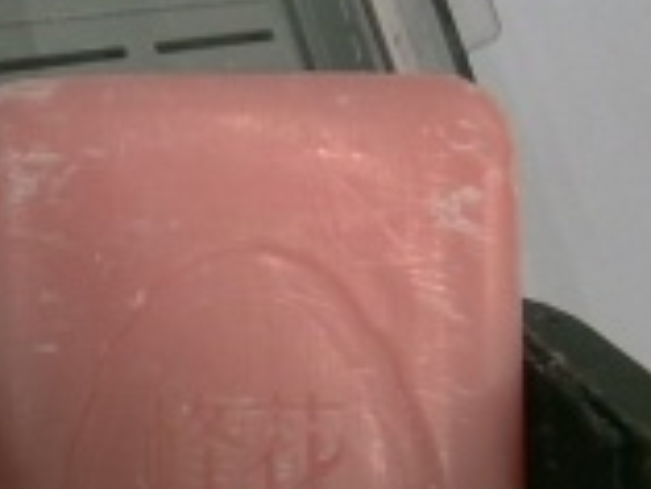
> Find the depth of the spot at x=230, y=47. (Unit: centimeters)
The spot at x=230, y=47 sits about 19.1 cm away.
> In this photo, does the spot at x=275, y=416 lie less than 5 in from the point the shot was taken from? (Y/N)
Y.
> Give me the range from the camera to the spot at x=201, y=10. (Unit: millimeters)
The spot at x=201, y=10 sits about 191 mm away.
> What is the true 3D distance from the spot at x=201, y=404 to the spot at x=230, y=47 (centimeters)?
I get 13.3 cm.
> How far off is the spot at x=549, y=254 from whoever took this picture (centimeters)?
About 21.2 cm.
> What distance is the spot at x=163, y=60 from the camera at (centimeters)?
Around 18.8 cm.
